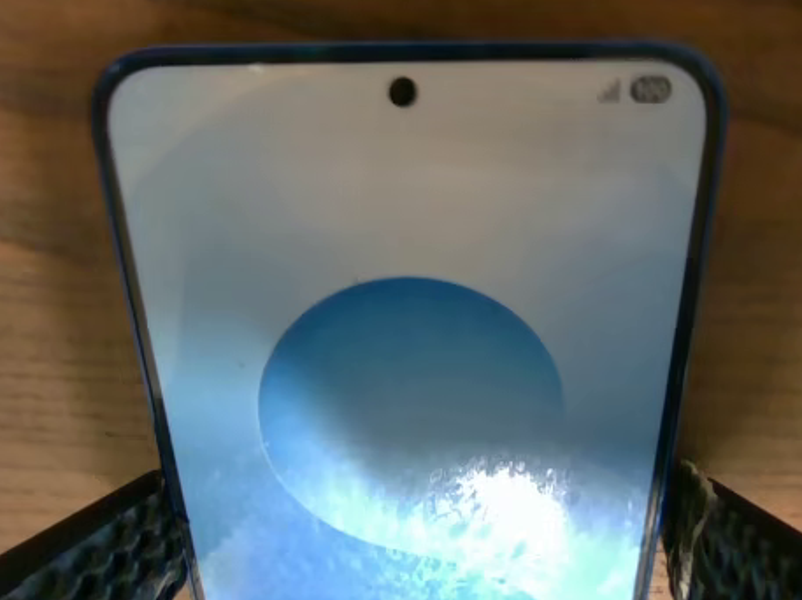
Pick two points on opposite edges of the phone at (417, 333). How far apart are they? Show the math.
Physical size ≈ 7.6 cm
Endpoints: (136, 333), (690, 333)
Size in the image = 690 − 136 = 554 px
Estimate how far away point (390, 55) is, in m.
0.068
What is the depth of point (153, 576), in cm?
8.9
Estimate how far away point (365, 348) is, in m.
0.077
